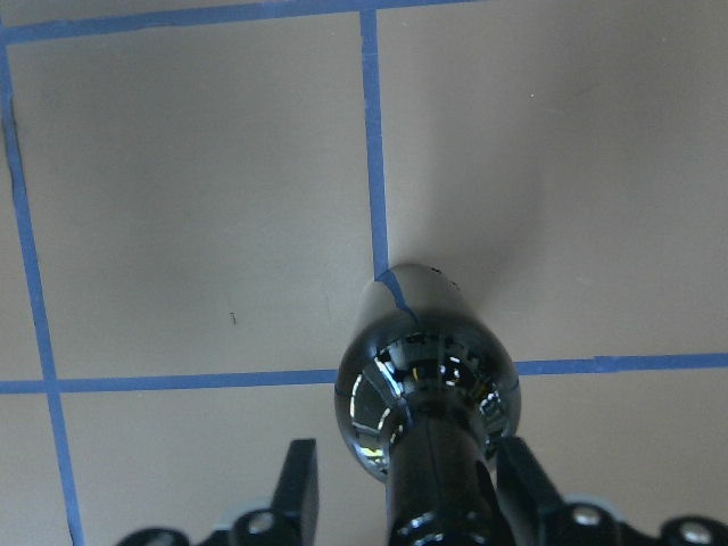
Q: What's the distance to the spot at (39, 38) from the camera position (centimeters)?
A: 33.9
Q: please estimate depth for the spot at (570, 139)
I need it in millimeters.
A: 329
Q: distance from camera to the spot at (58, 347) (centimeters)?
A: 37.4
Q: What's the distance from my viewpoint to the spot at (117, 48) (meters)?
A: 0.337
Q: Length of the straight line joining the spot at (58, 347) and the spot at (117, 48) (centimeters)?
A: 21.0
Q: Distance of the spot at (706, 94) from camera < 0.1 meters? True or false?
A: False.
